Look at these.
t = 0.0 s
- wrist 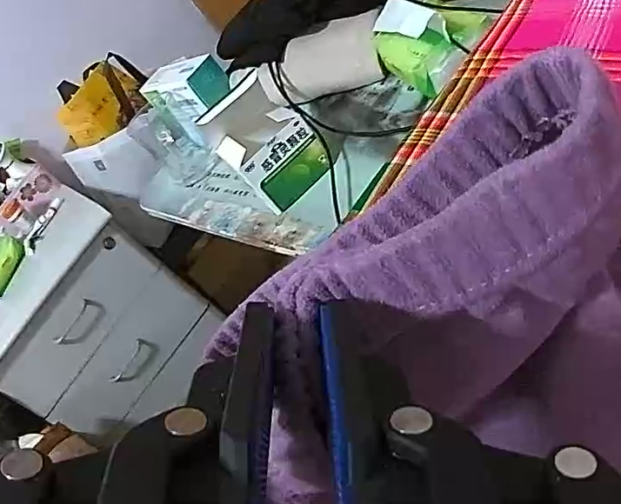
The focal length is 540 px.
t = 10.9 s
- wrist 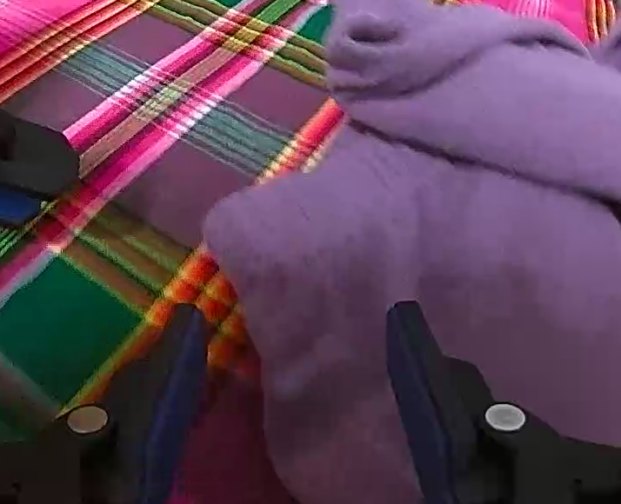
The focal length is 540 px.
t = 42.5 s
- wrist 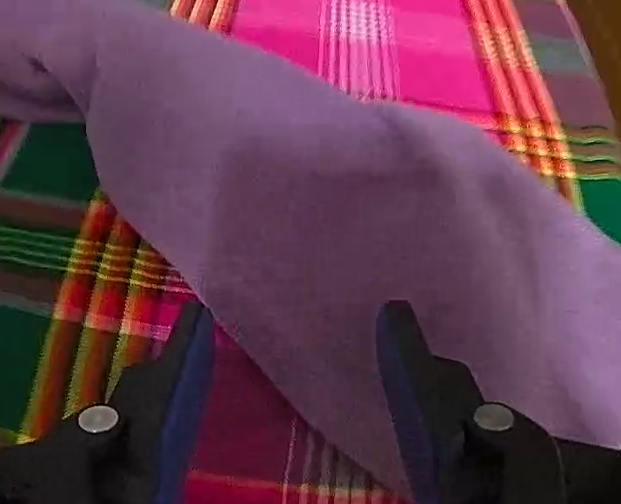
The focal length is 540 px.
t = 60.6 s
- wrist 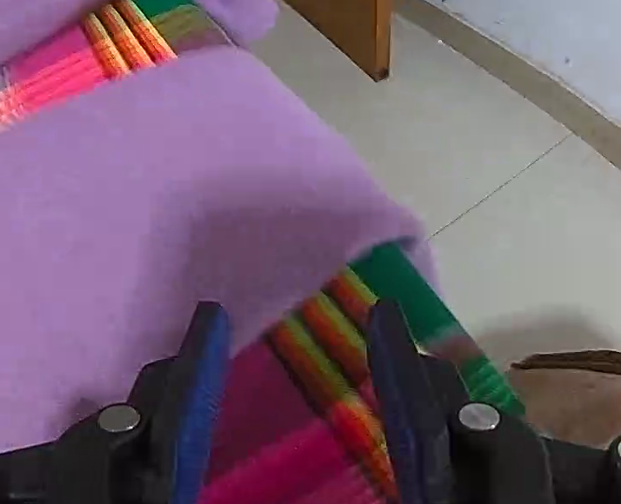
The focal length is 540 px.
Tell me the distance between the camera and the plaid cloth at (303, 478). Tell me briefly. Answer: Close to 11.8 cm.
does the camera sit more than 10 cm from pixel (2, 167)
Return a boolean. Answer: true
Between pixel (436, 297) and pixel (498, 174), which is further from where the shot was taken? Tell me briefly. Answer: Pixel (498, 174) is deeper.
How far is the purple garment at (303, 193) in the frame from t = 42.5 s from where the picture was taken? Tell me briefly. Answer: About 15.1 cm from the camera.
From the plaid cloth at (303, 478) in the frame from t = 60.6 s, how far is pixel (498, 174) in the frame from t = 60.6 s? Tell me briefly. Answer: It's about 102.9 cm.
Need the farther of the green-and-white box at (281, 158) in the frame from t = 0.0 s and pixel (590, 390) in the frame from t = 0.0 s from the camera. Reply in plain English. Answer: Looks like the green-and-white box at (281, 158) in the frame from t = 0.0 s.
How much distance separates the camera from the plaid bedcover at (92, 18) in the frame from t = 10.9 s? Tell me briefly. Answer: 23.8 cm, roughly.
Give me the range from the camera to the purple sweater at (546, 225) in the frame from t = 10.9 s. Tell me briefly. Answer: Depth: 15.4 cm.
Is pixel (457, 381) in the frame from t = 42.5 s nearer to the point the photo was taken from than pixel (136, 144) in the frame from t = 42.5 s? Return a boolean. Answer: true
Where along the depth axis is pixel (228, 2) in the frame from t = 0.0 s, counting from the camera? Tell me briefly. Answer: About 128.7 cm from the camera.
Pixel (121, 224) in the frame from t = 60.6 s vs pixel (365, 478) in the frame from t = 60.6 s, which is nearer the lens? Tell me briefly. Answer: Pixel (365, 478) in the frame from t = 60.6 s, I think.
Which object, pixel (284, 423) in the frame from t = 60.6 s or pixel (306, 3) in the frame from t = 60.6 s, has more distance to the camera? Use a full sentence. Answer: Pixel (306, 3) in the frame from t = 60.6 s is the more distant one.
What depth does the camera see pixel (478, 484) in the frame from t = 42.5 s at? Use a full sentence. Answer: Pixel (478, 484) in the frame from t = 42.5 s sits about 7.3 cm away.
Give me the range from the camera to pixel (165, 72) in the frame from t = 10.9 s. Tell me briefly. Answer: Looks like 22.2 cm.
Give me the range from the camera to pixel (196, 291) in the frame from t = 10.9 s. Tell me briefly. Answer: I'd estimate 16.5 cm.
